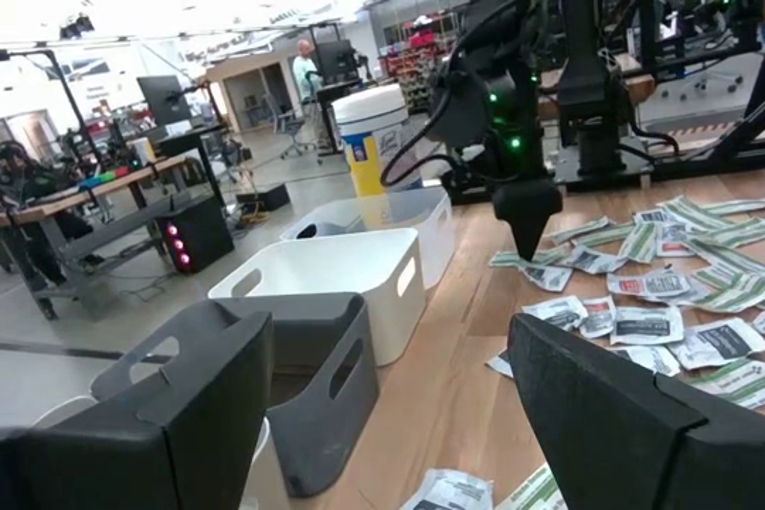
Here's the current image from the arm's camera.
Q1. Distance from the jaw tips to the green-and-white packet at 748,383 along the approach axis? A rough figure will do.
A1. The green-and-white packet at 748,383: 0.15 metres.

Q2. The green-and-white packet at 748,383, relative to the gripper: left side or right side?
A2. Right!

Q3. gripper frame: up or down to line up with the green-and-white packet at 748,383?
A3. Shift down.

